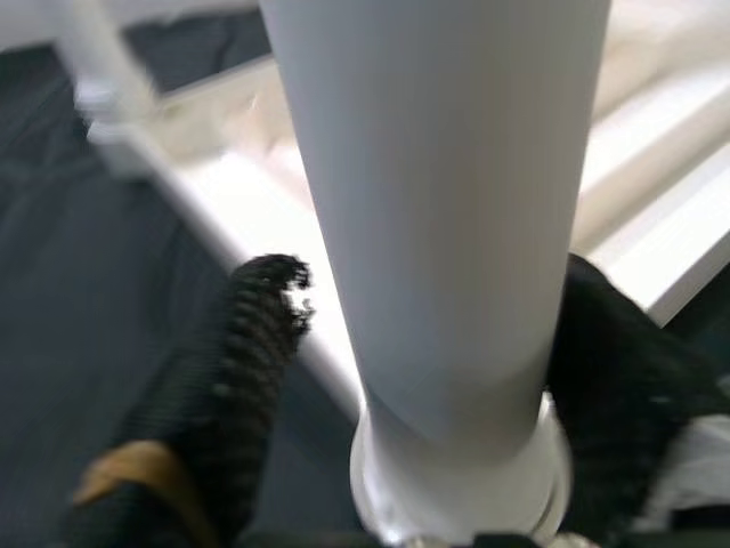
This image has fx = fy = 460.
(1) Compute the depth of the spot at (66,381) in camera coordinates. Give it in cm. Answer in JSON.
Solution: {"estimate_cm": 22.2}
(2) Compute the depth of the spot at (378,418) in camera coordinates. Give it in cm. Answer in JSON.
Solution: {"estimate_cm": 8.4}
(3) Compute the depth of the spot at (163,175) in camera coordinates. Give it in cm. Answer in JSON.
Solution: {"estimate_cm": 32.0}
